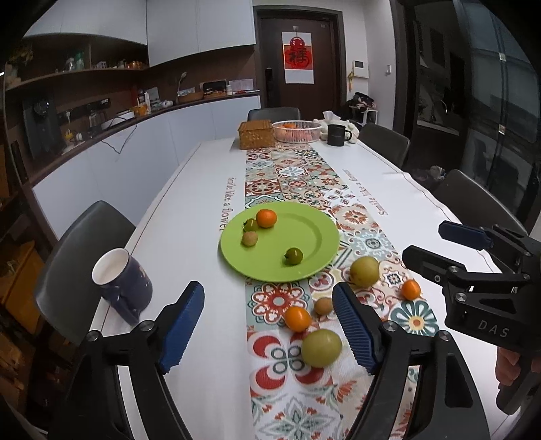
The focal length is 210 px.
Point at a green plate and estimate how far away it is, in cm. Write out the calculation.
Position in the image: (314, 237)
Edges: (219, 238), (339, 245)
Size in pixels = sqrt((339 - 219)^2 + (245 - 238)^2) = 120 px
Real size ≈ 21.7 cm
Depth = focal length * real size / size in pixels = 210 * 21.7 / 120 = 38.0 cm
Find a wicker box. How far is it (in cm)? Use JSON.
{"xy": [256, 134], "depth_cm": 84.2}
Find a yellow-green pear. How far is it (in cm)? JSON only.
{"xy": [364, 271], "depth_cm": 27.3}
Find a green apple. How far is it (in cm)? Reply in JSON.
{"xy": [321, 347], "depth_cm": 19.6}
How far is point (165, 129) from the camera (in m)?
1.542
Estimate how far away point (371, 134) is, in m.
0.868
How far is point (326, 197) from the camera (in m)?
0.513
